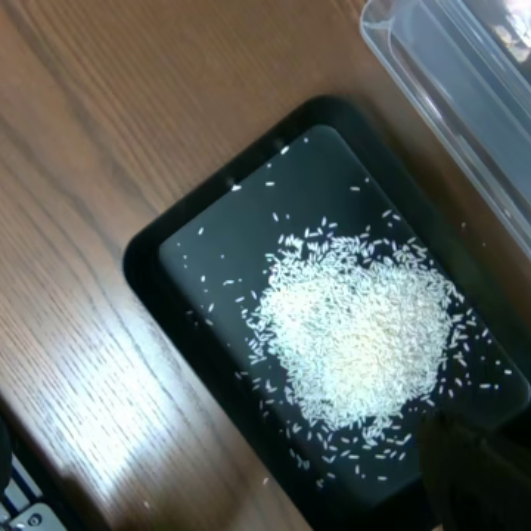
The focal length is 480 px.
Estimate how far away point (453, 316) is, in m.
0.337
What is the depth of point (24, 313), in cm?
37.7
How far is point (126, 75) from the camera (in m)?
0.357
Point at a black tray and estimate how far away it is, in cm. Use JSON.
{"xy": [319, 171], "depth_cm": 34.2}
